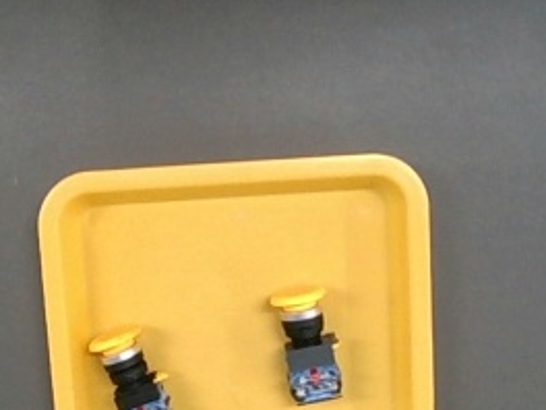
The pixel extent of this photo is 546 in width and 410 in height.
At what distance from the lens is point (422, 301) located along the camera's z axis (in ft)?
1.83

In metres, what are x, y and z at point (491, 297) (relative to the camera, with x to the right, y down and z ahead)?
(0.155, 0.067, 0.585)

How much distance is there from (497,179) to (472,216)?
0.101 ft

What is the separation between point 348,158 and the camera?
22.00 inches

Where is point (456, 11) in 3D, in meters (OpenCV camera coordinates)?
(0.124, -0.130, 0.582)

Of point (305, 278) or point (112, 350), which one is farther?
point (305, 278)

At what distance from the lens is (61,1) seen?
57.1 centimetres

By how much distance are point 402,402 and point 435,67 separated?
0.776 feet

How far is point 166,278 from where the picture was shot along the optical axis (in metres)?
0.57

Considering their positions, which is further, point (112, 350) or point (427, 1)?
point (427, 1)

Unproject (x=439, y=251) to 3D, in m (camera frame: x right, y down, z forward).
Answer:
(0.117, 0.034, 0.583)

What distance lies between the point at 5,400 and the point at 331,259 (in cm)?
26.4

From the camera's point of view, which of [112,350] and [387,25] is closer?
[112,350]

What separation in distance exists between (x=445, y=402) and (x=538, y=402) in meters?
0.07

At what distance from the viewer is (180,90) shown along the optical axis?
1.887ft

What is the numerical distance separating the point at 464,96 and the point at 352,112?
0.254ft

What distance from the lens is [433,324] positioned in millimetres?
584

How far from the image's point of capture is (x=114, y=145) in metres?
0.57

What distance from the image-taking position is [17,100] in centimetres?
57.0

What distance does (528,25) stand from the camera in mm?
585

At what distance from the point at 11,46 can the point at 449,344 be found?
0.38 metres
